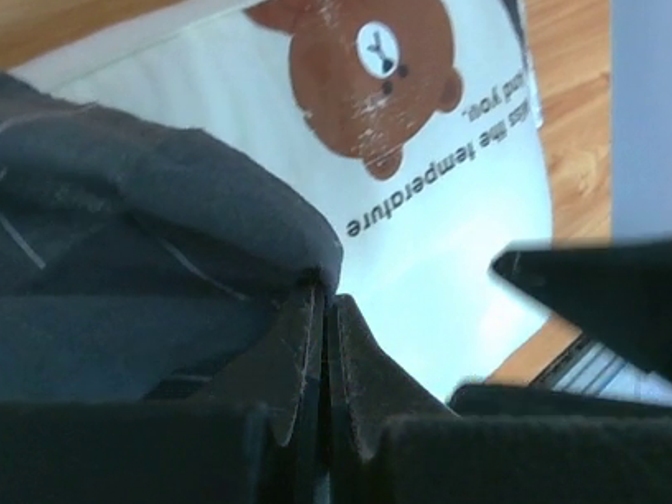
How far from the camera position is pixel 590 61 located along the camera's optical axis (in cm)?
55.8

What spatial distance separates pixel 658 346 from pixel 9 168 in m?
0.196

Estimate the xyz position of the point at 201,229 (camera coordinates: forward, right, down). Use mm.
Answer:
(148, -31, -5)

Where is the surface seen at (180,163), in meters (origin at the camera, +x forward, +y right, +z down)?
(0.150, -0.037, -0.021)

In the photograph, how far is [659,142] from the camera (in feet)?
2.154

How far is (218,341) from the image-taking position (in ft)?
0.496

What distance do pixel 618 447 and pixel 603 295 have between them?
0.177m

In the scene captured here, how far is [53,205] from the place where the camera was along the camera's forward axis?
0.164 metres

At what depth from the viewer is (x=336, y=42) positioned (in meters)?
0.266

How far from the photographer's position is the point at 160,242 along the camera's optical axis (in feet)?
0.520

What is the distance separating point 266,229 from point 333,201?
131 millimetres

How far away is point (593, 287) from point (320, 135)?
0.406 ft

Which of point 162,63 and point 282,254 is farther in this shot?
point 162,63

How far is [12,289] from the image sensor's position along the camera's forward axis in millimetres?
165

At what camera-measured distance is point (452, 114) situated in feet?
1.016

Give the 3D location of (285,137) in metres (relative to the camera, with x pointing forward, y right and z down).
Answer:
(0.255, -0.020, -0.046)

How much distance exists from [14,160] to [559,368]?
1.982 ft

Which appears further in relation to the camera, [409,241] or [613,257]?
[409,241]

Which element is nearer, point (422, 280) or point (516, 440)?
point (516, 440)

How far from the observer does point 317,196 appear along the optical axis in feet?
0.879

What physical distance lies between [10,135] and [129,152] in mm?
32

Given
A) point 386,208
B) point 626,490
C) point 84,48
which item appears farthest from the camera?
point 386,208

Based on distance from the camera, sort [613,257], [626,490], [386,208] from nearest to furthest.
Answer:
[626,490]
[613,257]
[386,208]
